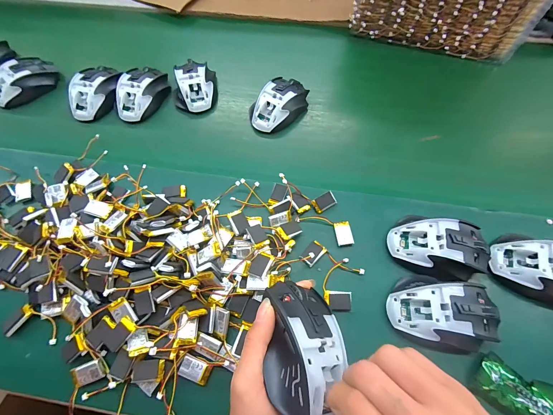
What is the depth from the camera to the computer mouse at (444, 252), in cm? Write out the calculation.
Edge pixels: (386, 244), (489, 252)
True size parallel to the image plane ~ 12.8 cm
Size in pixels = sqrt((489 - 386)**2 + (252 - 244)**2) = 103 px
Focal length ~ 280 px
Depth = focal length * true size / size in pixels = 280 * 12.8 / 103 = 34.8 cm
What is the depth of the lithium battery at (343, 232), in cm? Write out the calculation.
Edge pixels: (340, 222), (346, 246)
True size parallel to the image plane ~ 3.3 cm
Size in pixels = sqrt((346 - 340)**2 + (246 - 222)**2) = 25 px
Depth = focal length * true size / size in pixels = 280 * 3.3 / 25 = 37.0 cm
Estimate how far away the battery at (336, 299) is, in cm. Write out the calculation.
Edge pixels: (324, 298), (351, 298)
True size parallel to the image plane ~ 3.3 cm
Size in pixels = 351 - 324 = 27 px
Depth = focal length * true size / size in pixels = 280 * 3.3 / 27 = 34.2 cm
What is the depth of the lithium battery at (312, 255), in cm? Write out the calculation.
Edge pixels: (321, 245), (304, 262)
True size parallel to the image plane ~ 3.1 cm
Size in pixels = sqrt((321 - 304)**2 + (262 - 245)**2) = 24 px
Depth = focal length * true size / size in pixels = 280 * 3.1 / 24 = 36.2 cm
